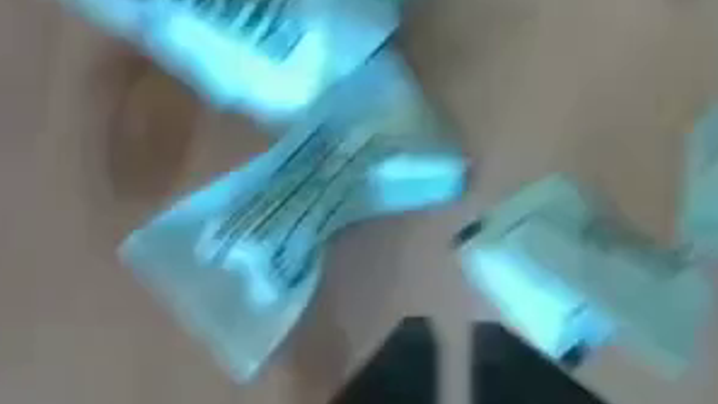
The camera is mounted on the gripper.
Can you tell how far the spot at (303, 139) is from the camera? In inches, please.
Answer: 5.8 in
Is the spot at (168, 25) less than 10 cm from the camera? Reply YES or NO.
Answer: NO
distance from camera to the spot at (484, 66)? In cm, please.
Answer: 16.1 cm
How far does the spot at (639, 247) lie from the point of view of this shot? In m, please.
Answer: 0.151 m
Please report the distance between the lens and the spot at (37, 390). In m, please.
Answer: 0.141 m
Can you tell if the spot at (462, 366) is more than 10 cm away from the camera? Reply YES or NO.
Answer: YES
